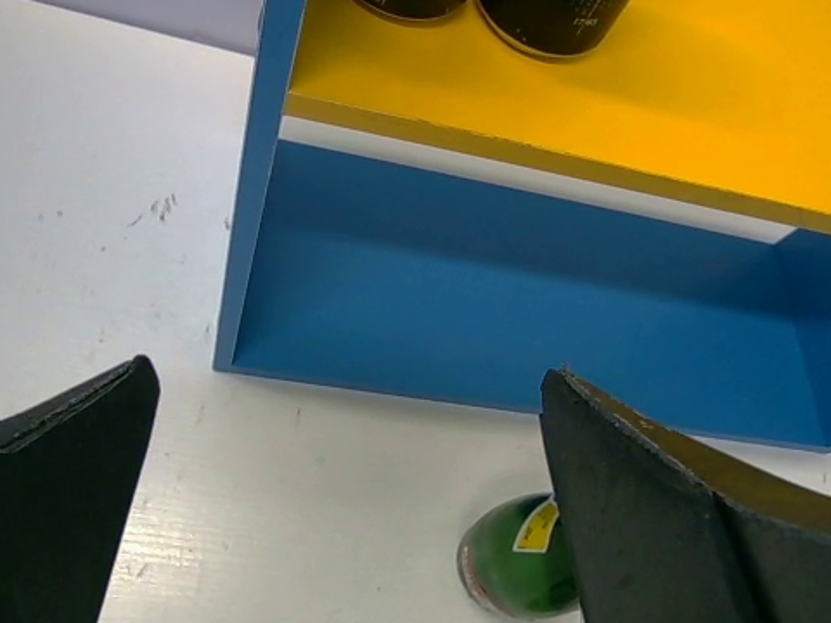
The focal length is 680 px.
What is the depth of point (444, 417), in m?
0.487
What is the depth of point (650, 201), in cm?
62.4
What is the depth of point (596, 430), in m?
0.112
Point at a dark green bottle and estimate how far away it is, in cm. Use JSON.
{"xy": [511, 556], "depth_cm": 36.9}
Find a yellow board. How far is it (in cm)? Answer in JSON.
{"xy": [759, 83], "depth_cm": 29.9}
